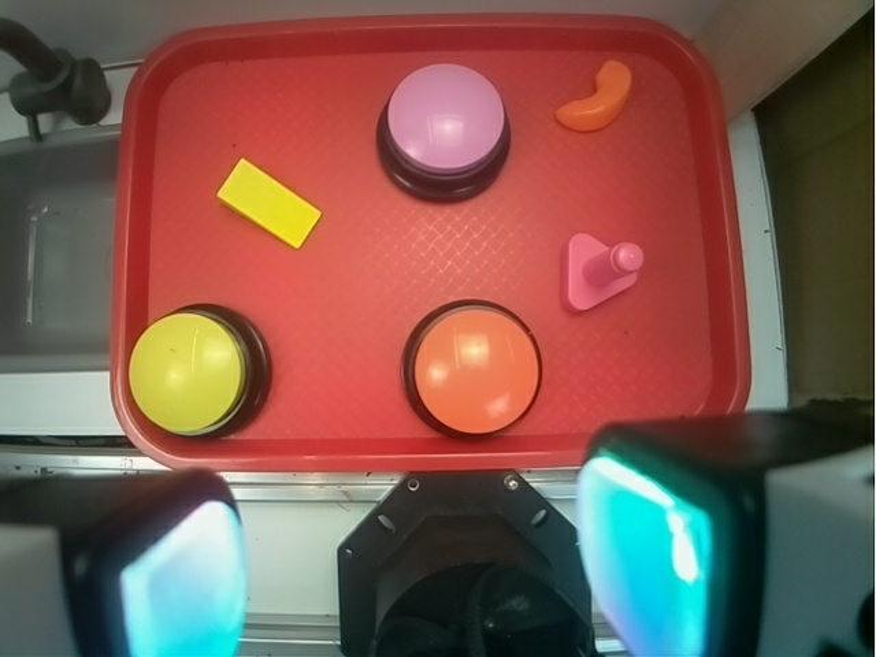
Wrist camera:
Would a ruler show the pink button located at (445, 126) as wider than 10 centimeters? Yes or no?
no
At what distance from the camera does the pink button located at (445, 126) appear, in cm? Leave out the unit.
27.2
